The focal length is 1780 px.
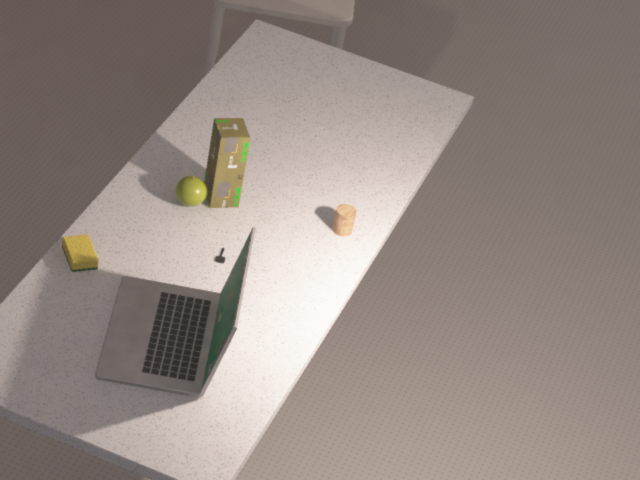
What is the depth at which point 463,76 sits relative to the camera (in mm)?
6129

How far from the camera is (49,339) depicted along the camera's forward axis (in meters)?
3.748

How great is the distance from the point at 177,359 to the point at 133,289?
0.235 m

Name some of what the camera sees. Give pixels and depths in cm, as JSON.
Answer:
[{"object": "sponge", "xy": [80, 253], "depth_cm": 393.7}, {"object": "laptop", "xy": [172, 331], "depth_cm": 381.2}]

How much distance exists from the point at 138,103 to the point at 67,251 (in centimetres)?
180.1

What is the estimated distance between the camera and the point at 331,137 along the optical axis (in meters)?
4.496

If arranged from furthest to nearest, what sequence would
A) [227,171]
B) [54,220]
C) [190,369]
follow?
[54,220] → [227,171] → [190,369]

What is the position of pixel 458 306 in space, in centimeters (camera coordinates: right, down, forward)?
(40.1, 19.3, 515.5)

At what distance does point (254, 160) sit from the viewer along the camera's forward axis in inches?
171.85

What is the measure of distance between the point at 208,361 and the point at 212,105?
39.14 inches

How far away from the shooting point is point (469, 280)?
525.7 centimetres

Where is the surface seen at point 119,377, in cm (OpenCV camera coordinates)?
(-41.4, 28.4, 367.6)

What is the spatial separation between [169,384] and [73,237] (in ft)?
1.589

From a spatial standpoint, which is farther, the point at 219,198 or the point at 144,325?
the point at 219,198

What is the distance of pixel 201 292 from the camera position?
3.928 metres

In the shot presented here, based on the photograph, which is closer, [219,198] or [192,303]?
[192,303]

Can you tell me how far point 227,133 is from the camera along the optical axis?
407.9 centimetres

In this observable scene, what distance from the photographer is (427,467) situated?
4.622 meters
